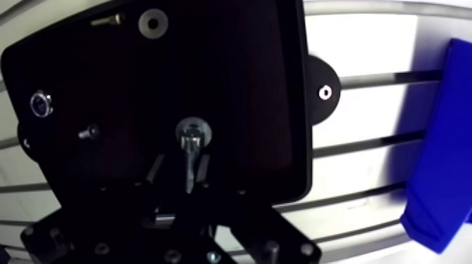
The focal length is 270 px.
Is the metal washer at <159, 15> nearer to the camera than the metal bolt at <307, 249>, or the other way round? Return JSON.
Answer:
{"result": "metal bolt"}
